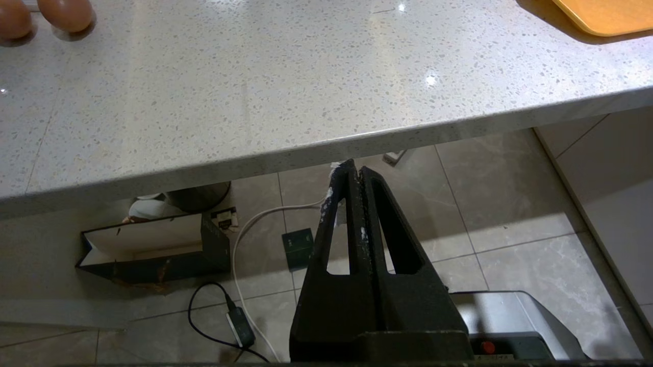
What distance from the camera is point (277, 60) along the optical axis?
1.055 ft

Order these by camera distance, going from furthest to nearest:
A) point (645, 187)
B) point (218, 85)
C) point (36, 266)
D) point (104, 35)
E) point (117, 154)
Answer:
1. point (645, 187)
2. point (36, 266)
3. point (104, 35)
4. point (218, 85)
5. point (117, 154)

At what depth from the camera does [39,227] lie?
0.778 meters

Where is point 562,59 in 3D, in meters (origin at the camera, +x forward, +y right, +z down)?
(0.320, 0.231, -0.123)

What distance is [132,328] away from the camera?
1001mm

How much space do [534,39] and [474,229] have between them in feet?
2.841

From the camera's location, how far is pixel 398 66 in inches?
12.52

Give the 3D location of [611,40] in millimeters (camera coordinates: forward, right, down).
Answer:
(329, 286, -145)

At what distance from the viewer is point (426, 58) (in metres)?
0.322

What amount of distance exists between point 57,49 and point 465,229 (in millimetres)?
1095

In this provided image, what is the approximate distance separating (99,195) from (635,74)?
19.89 inches

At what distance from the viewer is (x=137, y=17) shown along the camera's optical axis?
0.350 meters

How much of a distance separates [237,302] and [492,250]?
82.6 cm

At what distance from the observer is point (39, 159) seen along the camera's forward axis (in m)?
0.281

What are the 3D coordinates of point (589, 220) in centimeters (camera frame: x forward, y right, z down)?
(101.6, 81.6, 11.0)

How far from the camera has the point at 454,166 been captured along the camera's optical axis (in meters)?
1.193

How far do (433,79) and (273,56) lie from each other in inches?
6.11

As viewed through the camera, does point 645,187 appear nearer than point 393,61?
No

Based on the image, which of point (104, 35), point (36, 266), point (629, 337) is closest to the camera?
point (104, 35)

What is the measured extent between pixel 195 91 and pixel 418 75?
208 millimetres

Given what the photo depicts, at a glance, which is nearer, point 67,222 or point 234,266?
point 67,222

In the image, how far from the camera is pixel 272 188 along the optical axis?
1174 millimetres

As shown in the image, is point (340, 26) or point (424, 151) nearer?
point (340, 26)
